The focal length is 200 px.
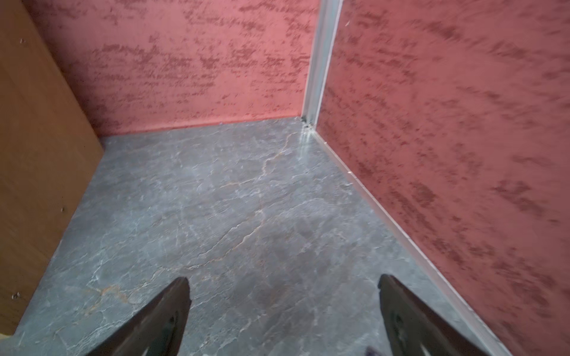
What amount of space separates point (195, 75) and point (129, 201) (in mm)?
260

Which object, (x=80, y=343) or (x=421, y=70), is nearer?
(x=80, y=343)

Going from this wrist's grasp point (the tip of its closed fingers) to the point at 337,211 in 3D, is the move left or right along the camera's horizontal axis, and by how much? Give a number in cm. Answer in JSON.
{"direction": "right", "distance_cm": 8.8}

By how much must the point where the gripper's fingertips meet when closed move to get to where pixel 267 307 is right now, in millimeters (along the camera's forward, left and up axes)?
(120, 16, -83)

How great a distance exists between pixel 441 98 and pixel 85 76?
56.8 cm

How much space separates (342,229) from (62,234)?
357mm

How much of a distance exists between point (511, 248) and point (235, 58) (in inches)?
20.00

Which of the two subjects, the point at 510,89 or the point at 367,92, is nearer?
the point at 510,89

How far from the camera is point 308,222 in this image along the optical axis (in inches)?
11.75

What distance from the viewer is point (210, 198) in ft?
1.016

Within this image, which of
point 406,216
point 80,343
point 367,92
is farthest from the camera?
point 367,92

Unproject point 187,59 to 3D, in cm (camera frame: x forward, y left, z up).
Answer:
(38.7, 18.3, 20.8)

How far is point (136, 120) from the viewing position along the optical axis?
419mm

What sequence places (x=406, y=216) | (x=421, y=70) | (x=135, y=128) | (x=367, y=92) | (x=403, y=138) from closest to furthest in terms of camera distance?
(x=421, y=70) < (x=403, y=138) < (x=406, y=216) < (x=367, y=92) < (x=135, y=128)

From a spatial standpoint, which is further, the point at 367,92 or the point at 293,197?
the point at 367,92

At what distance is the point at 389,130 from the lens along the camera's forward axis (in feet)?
1.164

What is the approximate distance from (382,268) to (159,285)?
26.8cm

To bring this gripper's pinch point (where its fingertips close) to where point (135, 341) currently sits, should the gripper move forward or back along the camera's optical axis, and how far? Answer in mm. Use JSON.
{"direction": "back", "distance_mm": 32}

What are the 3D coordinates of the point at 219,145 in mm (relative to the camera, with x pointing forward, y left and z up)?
(404, 126, 55)

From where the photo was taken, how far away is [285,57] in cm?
45.4

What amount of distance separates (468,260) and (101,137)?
2.072 ft

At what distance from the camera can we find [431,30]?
26.6 cm

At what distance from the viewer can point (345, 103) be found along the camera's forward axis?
445mm

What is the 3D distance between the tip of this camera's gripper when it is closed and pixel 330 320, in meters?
0.158

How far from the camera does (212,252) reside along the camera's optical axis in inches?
9.91

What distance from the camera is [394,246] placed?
11.16 inches

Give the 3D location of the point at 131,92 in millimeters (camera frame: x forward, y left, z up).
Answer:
(386, 291, 149)
